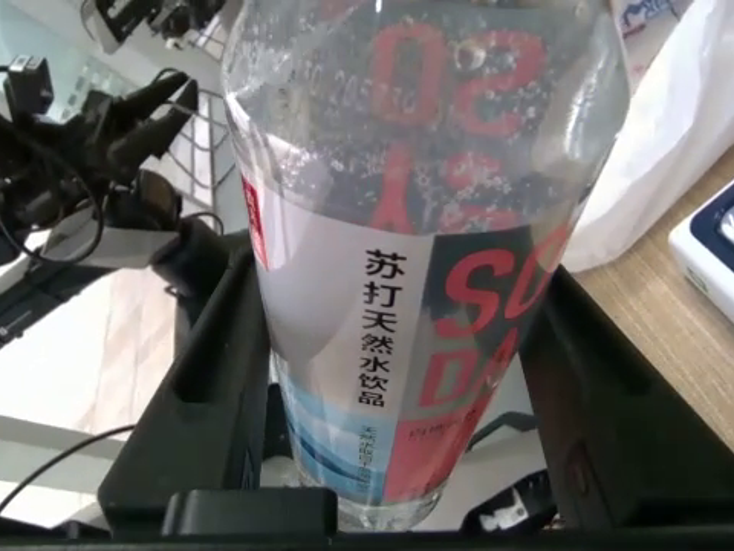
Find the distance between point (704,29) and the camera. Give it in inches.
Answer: approx. 13.6in
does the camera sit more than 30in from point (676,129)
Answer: nope
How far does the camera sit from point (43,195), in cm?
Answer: approx. 45.7cm
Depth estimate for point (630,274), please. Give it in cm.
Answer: approx. 39.8cm
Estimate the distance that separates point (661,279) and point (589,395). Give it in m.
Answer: approx. 0.353m
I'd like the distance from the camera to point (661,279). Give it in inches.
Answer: approx. 15.0in
